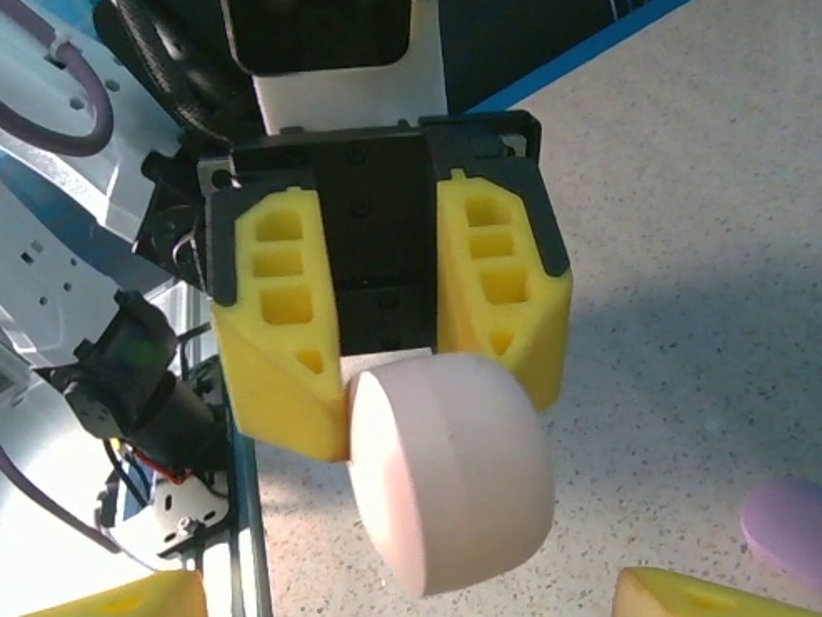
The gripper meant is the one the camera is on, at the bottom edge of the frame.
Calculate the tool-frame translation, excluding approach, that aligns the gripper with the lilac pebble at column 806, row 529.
0.171 m right and 0.114 m down
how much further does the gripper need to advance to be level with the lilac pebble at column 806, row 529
0.147 m
